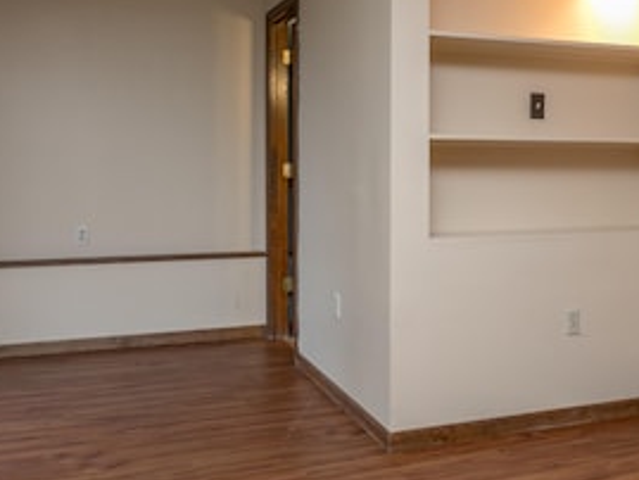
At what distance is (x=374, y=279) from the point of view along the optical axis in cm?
343

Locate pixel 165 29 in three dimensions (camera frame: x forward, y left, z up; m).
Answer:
(5.17, 1.03, 1.43)

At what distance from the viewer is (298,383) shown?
430cm

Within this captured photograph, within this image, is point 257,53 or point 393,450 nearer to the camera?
point 393,450

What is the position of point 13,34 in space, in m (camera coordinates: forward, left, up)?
(4.95, 1.92, 1.31)

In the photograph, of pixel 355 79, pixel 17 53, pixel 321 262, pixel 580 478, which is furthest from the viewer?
pixel 17 53

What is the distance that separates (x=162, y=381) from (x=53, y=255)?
1301 mm

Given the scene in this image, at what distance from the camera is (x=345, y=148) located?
12.3 ft

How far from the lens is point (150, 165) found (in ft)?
17.2

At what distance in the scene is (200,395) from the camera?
13.6 feet

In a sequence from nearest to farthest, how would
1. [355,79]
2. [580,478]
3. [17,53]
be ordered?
[580,478]
[355,79]
[17,53]

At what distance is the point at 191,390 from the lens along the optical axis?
423 cm

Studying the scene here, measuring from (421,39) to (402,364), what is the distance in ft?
4.55

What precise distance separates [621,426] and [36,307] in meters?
3.57

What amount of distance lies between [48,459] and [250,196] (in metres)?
2.50

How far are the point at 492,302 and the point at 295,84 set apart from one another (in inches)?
81.7

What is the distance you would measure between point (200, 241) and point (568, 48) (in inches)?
115

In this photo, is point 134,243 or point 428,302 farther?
point 134,243

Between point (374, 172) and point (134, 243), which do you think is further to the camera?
point (134, 243)

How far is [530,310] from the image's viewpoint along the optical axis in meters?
3.43

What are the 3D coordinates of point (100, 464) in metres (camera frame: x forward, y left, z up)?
(3.26, 0.86, -0.89)

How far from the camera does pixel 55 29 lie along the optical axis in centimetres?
500

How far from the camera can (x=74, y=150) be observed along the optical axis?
5124 millimetres
